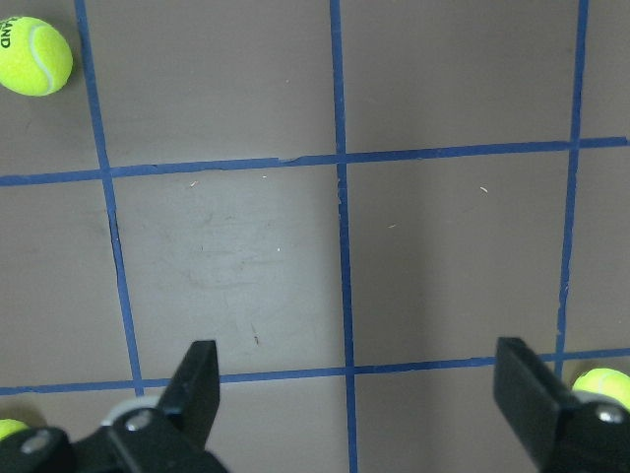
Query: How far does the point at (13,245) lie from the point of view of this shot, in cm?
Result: 47.9 cm
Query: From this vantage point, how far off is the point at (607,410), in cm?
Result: 9.9 cm
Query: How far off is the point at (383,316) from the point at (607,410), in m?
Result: 0.413 m
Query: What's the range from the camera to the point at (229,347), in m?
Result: 0.511 m
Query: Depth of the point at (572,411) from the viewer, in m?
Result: 0.105 m
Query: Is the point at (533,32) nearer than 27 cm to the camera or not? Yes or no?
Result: no
